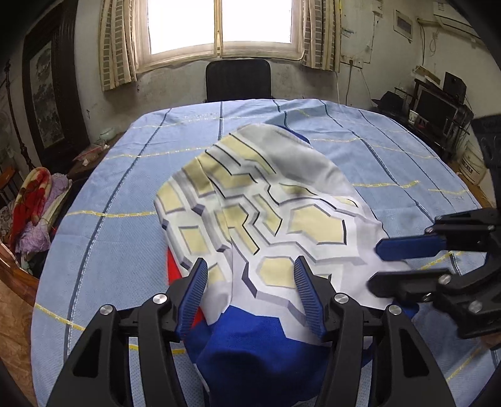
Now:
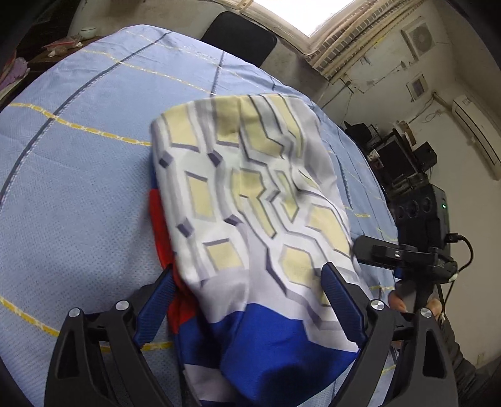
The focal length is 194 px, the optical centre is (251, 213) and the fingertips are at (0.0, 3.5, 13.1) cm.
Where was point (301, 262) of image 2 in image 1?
[281, 267]
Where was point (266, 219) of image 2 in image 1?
[251, 240]
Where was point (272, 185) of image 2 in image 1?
[253, 209]
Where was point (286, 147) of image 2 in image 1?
[253, 172]
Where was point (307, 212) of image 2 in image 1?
[289, 219]
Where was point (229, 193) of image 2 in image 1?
[218, 229]
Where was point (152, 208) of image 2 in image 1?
[168, 255]
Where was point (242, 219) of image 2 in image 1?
[230, 246]
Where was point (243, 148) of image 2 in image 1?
[219, 191]
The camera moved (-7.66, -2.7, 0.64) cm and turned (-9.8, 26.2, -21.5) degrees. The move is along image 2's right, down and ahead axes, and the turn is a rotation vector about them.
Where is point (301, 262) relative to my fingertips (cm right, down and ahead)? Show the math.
Match in image 1: (281, 267)
Lens distortion: small
Without the rotation = (281, 267) rotated by (9.8, -26.2, 21.5) degrees = (176, 225)
Disparity in x = 176 - 301 = -125 px
Pixels from centre = 176 - 251 = -75 px
Depth = (focal length · move right - pixels from centre · move ahead) / disparity = (194 · (-7.66) - (-75) · 0.64) / (-125) = (-1486.04 - (-48)) / (-125) = -1438.04 / (-125) = 11.5 cm
Right of the camera ≈ 3.2 cm
Down from the camera ≈ 3.1 cm
Offset = (right, down, depth) - fingertips = (3.2, 3.1, 11.5) - (0.0, 3.5, 13.1) = (3.2, -0.4, -1.6) cm
Is that point where the fingertips would close? maybe
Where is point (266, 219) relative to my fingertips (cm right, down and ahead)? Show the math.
Match in image 1: (251, 240)
Lens distortion: small
Without the rotation = (251, 240) rotated by (9.8, -26.2, 21.5) degrees = (153, 188)
Disparity in x = 153 - 266 = -113 px
Pixels from centre = 153 - 251 = -98 px
Depth = (focal length · move right - pixels from centre · move ahead) / disparity = (194 · (-7.66) - (-98) · 0.64) / (-113) = (-1486.04 - (-62.72)) / (-113) = -1423.32 / (-113) = 12.6 cm
Right of the camera = (x - centre x) · depth / focal length = (266 - 251) · 12.6 / 194 = 1.0 cm
Down from the camera = (y - centre y) · depth / focal length = (219 - 213) · 12.6 / 194 = 0.4 cm
Offset = (right, down, depth) - fingertips = (1.0, 0.4, 12.6) - (0.0, 3.5, 13.1) = (1.0, -3.1, -0.5) cm
Is that point where the fingertips would close? no
